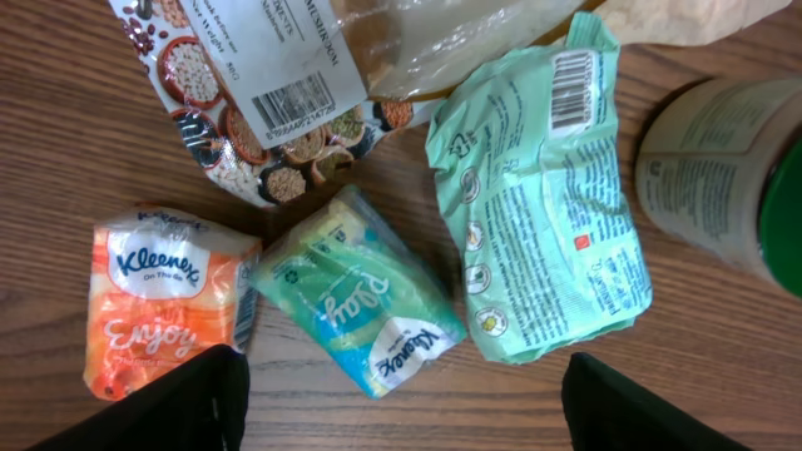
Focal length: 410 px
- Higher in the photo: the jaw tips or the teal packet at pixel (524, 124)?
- In the photo, the teal packet at pixel (524, 124) appears higher than the jaw tips.
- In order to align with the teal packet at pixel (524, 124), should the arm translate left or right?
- I'd say right.
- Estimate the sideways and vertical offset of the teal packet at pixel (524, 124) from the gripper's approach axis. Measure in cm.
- The gripper should go 4.2 cm to the right and 4.2 cm up.
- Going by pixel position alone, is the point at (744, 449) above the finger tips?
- No.
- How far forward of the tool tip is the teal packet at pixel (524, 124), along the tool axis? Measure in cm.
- 6.9 cm more.
